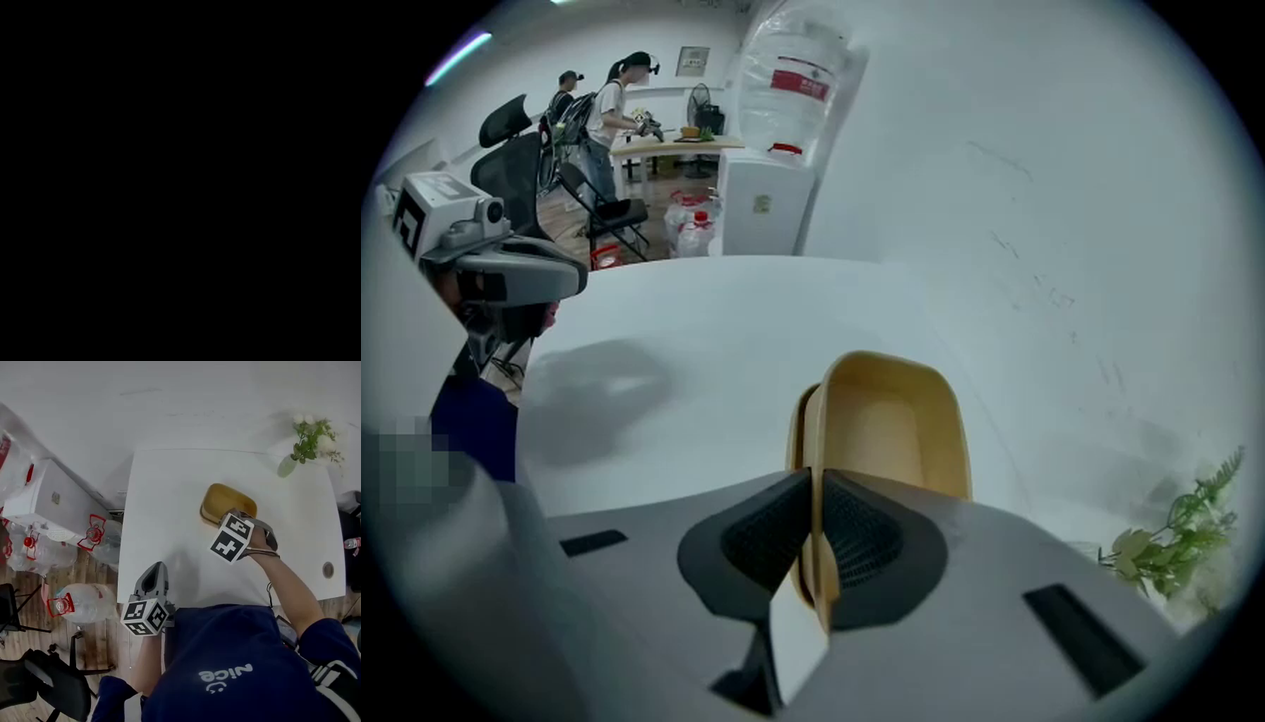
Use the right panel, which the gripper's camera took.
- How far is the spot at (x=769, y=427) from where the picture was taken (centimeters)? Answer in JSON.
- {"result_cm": 19.6}
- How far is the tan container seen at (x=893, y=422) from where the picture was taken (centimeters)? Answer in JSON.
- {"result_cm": 15.2}
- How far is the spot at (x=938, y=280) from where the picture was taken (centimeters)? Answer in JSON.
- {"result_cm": 35.4}
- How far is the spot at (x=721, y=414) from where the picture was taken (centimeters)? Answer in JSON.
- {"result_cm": 18.7}
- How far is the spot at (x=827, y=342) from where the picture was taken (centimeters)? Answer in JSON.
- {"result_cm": 27.5}
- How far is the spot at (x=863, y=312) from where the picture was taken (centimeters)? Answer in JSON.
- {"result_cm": 33.5}
